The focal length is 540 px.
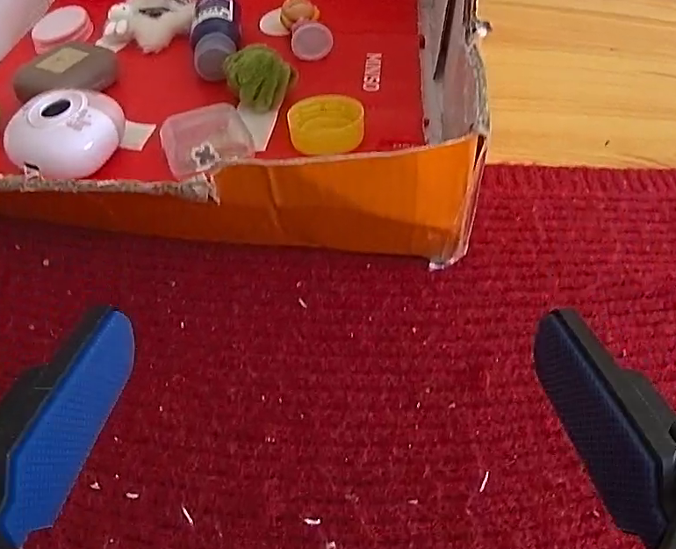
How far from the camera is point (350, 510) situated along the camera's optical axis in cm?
13.7

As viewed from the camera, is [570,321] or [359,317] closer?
[570,321]

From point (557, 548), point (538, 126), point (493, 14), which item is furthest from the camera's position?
point (493, 14)

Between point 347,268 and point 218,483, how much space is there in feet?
0.28

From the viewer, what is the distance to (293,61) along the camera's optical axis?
0.26 meters

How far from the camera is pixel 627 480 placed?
72 mm

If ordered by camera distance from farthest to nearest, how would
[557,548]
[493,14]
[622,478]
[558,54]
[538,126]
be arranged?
[493,14] → [558,54] → [538,126] → [557,548] → [622,478]

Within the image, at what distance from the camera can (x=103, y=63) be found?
235mm

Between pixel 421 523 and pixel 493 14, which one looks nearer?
pixel 421 523

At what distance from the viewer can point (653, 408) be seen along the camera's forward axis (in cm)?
7.6

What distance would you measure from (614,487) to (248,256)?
0.465 ft

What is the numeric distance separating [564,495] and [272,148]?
167 mm

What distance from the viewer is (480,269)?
0.18 m

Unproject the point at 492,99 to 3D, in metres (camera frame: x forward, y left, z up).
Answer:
(0.253, -0.078, 0.085)

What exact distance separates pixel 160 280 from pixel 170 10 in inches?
7.19

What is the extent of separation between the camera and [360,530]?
13.3 centimetres

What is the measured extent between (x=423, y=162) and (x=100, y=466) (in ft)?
0.41

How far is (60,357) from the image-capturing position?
0.09 m

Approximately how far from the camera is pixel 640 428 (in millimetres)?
73

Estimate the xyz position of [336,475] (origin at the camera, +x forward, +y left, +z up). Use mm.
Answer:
(143, 0, -56)

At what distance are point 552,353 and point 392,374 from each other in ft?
0.21

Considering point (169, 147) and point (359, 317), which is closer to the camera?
point (359, 317)

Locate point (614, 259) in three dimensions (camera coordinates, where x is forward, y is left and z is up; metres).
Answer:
(0.185, -0.103, 0.002)
